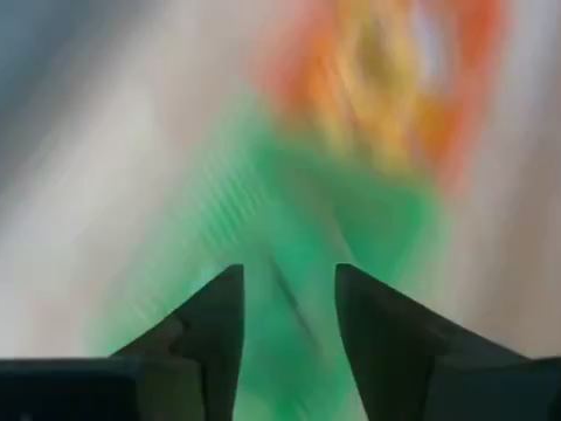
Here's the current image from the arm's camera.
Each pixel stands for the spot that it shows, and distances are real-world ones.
Between the point at 262,290 and the point at 14,200, how far is it? Roughly is fine.
Answer:
18 centimetres
Compute the depth of the point at 262,290 in camera coordinates. Roughly is fine.
Answer:
23 centimetres
How far does the point at 484,92 lie from the point of view of this shot? Roughly is fine.
Answer:
28 centimetres
